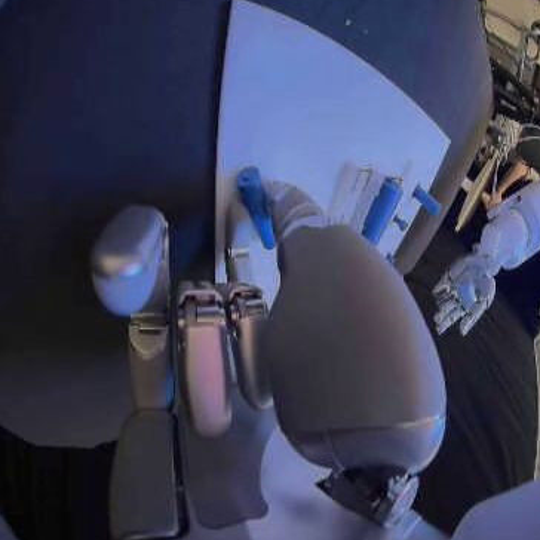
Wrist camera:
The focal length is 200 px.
[request] So how far away from us is pixel (x=242, y=193) in this picture (millimetres)?
[reply] 114 mm
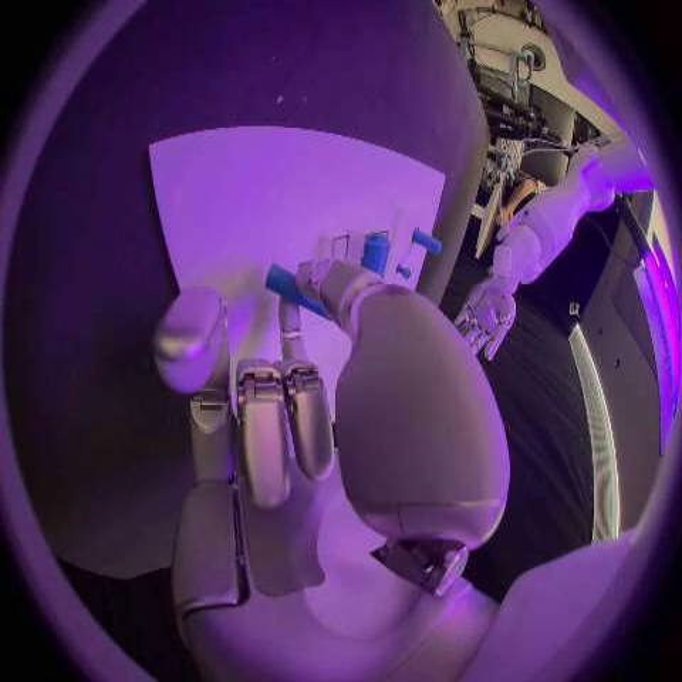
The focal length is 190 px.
[request] So how far away from us is pixel (x=392, y=137) in this picture (millimetres)?
[reply] 151 mm
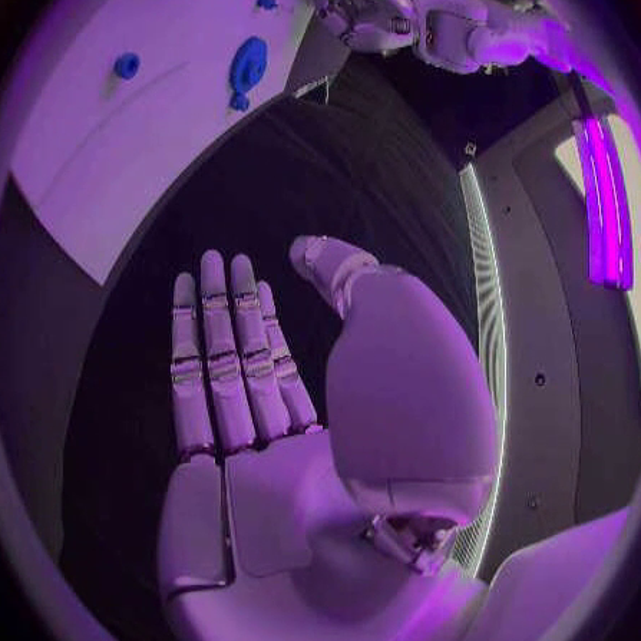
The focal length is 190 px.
[request] So how far away from us is pixel (x=446, y=290) in this picture (millimetres)?
[reply] 1136 mm
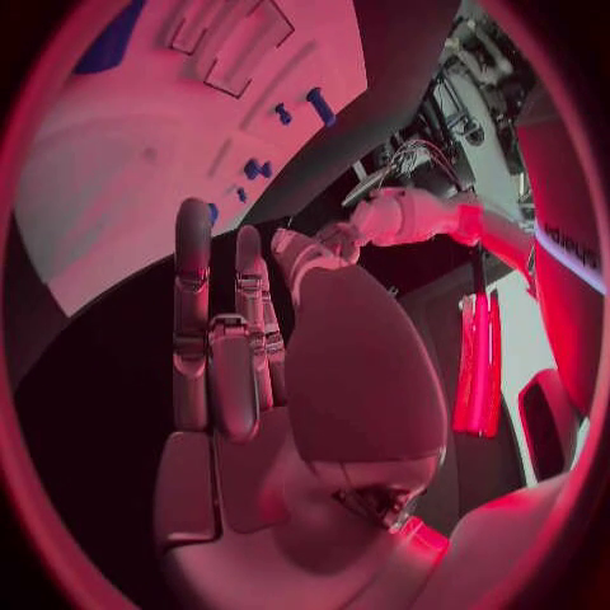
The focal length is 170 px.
[request] So how far away from us is pixel (x=435, y=294) in this picture (millimetres)?
[reply] 2066 mm
